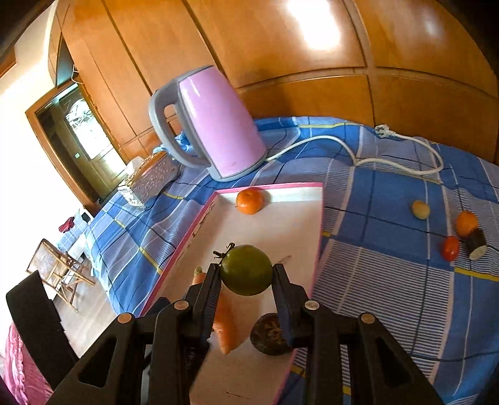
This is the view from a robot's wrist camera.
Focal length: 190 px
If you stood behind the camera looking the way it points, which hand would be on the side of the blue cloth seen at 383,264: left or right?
Right.
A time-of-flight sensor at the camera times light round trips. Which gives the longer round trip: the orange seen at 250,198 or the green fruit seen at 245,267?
The orange.
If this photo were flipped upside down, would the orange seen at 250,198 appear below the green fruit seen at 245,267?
Yes.
